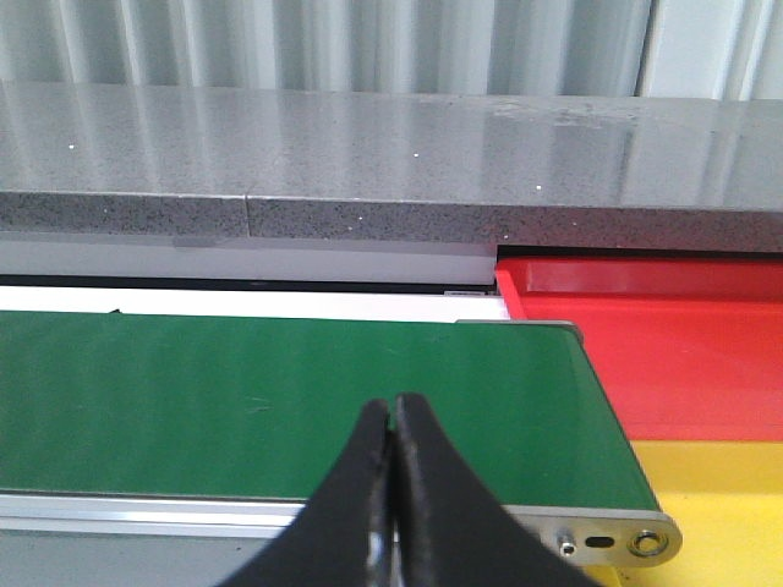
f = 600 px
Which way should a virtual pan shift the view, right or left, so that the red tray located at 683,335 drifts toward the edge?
Left.
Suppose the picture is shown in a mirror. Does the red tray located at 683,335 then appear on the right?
No.
